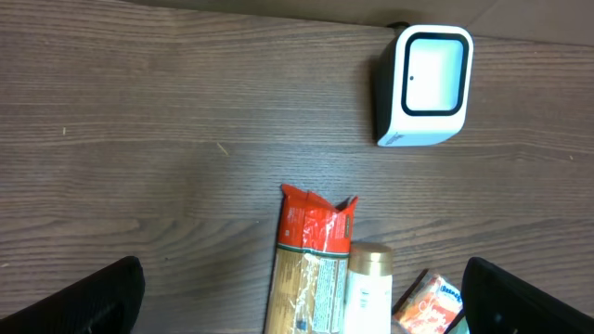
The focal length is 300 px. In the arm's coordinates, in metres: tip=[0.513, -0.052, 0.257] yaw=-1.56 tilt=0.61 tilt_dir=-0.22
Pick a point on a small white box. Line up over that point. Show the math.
Small white box: pixel (421, 83)
Going straight down, the gripper lands at: (259, 227)
Error right in the picture ≈ 0.164 m
Error up in the picture ≈ 0.156 m
Picture right, in the arm's axes = (cos(yaw), sin(yaw)) = (cos(-1.56), sin(-1.56)) = (0.011, -1.000)
Picture up, in the arm's axes = (-sin(yaw), cos(yaw)) = (1.000, 0.011)
Move = error right × picture right + error up × picture up = 0.164 × (0.011, -1.000) + 0.156 × (1.000, 0.011) = (0.158, -0.162) m
New position = tip + move = (0.513, -0.052) + (0.158, -0.162) = (0.671, -0.214) m
Distance to move = √(0.158² + (-0.162)²) = 0.226 m
Lined up before moving (within 0.02 m)? 0.226 ≥ 0.02, so no
